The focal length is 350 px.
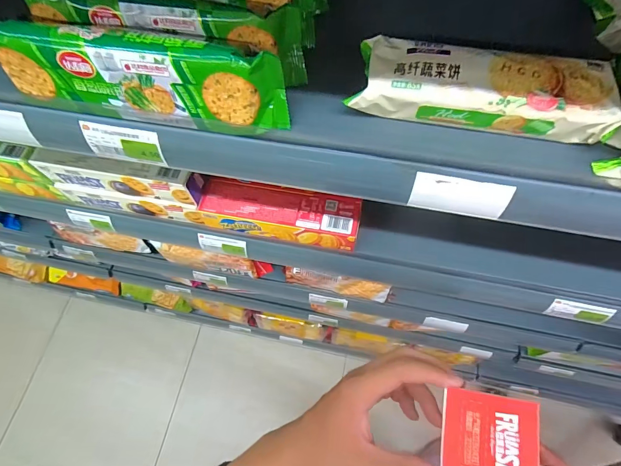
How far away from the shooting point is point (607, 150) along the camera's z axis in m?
0.293

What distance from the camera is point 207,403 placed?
1362 millimetres

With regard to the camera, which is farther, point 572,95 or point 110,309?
point 110,309

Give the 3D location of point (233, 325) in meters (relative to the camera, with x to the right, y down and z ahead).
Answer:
(-0.276, 0.333, 1.257)

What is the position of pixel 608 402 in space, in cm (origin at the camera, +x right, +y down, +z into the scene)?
(105.1, 60.1, 122.9)

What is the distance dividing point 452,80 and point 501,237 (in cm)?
45.1

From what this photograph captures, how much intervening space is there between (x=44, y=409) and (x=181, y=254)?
1.416 m

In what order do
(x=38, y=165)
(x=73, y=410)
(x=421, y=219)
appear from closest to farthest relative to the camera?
(x=38, y=165)
(x=421, y=219)
(x=73, y=410)

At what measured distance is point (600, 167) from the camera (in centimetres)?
28.6

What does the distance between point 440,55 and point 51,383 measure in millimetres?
1976

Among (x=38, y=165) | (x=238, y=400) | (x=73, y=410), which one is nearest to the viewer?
(x=38, y=165)

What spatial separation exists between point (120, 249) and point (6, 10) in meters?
0.475

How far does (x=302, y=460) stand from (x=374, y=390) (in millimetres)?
79

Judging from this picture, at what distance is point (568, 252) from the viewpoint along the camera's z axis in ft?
1.971

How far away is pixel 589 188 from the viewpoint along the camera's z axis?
28.5 centimetres

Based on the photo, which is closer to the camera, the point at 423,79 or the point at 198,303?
the point at 423,79

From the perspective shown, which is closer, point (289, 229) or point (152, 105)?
point (152, 105)

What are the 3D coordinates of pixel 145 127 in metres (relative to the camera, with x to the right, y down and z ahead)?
(-0.154, -0.097, 0.330)

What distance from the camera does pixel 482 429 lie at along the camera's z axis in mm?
228

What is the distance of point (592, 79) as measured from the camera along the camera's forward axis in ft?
0.903

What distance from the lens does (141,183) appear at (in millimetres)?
481

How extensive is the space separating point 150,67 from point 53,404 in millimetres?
1910

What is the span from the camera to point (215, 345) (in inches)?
55.76
